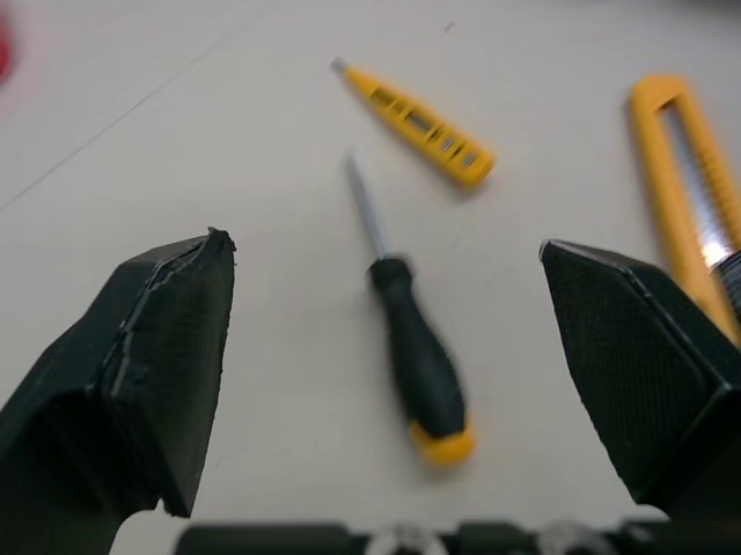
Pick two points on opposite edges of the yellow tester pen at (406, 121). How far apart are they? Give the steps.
True size ≈ 1.8 cm
Endpoints: (398, 132), (421, 104)
Apparent size = √((421 − 398)² + (132 − 104)²) = 36 px
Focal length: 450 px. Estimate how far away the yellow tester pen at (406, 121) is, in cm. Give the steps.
Distance = focal length × true size ÷ apparent size = 450 × 1.8 ÷ 36 = 22.5 cm
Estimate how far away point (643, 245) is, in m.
0.177
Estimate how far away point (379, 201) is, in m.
0.221
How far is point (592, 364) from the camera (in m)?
0.080
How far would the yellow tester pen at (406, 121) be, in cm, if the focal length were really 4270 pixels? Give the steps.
Distance = focal length × true size ÷ apparent size = 4270 × 1.8 ÷ 36 = 213.5 cm
